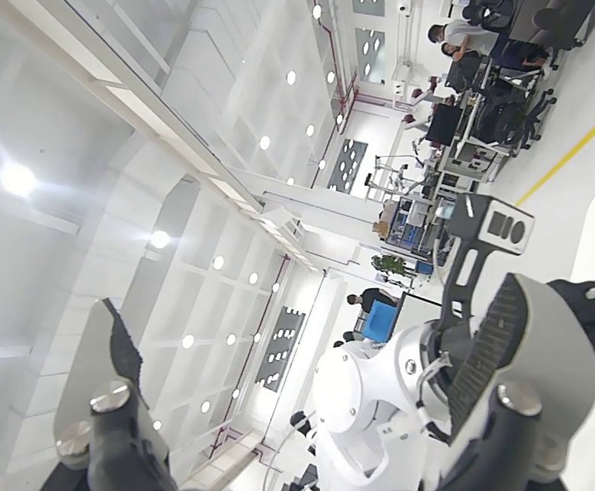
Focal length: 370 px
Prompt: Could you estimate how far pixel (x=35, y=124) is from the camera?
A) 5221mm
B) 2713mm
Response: B) 2713mm

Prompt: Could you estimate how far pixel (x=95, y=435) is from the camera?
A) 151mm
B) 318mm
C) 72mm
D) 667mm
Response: C) 72mm

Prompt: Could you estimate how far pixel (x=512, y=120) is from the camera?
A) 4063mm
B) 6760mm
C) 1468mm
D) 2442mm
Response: A) 4063mm

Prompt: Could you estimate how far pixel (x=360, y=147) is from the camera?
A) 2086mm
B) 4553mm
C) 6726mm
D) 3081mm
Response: C) 6726mm

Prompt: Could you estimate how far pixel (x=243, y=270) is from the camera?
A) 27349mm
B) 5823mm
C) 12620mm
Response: B) 5823mm

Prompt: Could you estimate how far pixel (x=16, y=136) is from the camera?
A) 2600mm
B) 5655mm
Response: A) 2600mm

